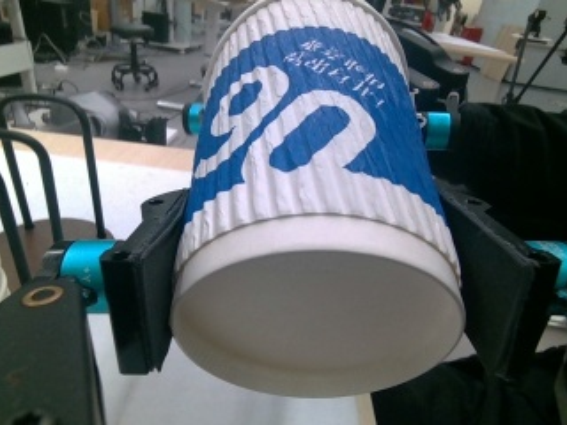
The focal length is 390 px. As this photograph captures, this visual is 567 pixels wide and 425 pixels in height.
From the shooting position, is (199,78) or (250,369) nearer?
(250,369)

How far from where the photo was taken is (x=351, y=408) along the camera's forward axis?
24.4 centimetres

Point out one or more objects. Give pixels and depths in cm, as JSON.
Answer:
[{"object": "cup", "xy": [318, 305], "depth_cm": 7.2}]

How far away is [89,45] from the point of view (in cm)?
379.5

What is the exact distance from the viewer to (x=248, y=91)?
94 mm

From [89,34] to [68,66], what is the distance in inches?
29.38

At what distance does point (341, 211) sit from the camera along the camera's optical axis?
0.07 meters

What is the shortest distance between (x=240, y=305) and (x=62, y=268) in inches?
1.51

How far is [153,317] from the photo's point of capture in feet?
0.25

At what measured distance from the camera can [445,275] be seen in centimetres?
7.0

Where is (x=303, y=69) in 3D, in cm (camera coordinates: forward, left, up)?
(9.6, -0.5, 3.6)

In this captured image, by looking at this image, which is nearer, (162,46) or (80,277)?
(80,277)

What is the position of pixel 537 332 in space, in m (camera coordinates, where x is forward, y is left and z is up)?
(0.074, -0.048, -0.023)

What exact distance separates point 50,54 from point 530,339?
430.2 cm

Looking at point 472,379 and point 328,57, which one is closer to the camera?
point 328,57

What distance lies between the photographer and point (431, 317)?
0.07 m

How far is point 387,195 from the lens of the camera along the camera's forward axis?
2.87 inches

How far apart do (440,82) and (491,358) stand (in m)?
0.13
